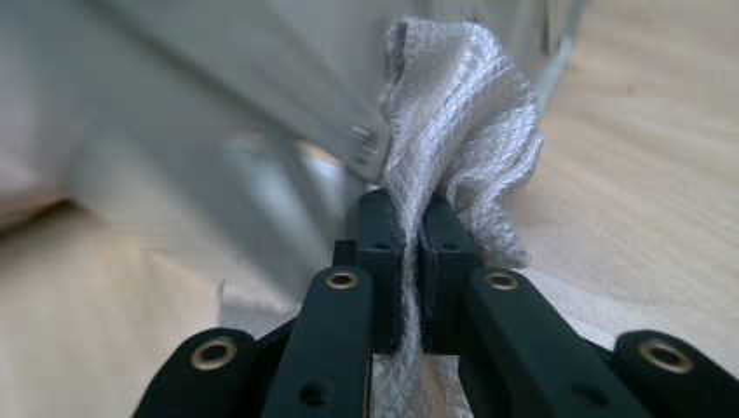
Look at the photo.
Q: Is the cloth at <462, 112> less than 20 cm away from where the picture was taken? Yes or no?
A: yes
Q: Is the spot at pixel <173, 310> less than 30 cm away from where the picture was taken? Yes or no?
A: yes
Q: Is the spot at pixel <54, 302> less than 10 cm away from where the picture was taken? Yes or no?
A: no
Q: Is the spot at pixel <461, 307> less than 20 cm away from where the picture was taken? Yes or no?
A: yes
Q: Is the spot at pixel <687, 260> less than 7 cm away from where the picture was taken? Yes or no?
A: no
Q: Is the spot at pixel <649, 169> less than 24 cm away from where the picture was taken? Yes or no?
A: yes
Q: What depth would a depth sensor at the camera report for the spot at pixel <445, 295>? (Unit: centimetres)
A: 8 cm
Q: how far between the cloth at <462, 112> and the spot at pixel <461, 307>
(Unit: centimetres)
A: 5 cm
